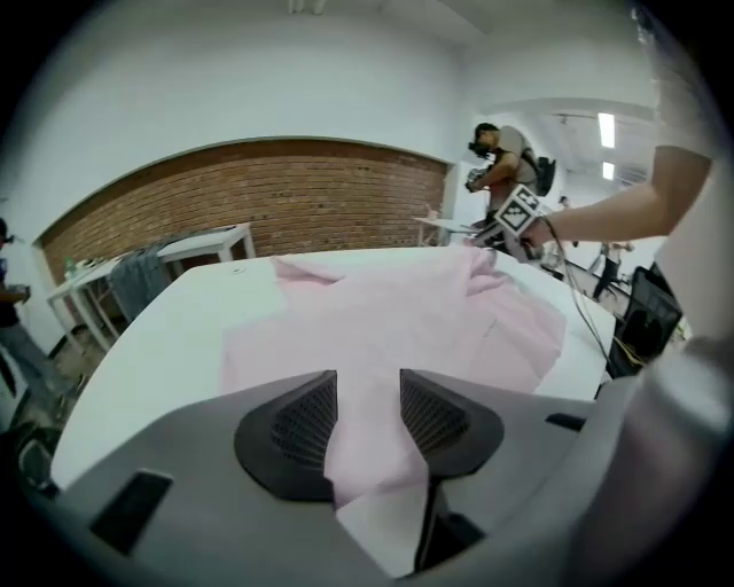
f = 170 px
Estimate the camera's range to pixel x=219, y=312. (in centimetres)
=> roughly 23.8 centimetres
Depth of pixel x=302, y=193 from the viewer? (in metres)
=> roughly 1.341 metres
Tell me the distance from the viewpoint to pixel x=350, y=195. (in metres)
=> roughly 1.507 metres
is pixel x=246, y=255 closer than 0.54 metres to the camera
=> no
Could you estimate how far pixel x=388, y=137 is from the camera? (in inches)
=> roughly 48.9 inches
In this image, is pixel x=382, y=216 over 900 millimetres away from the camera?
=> yes
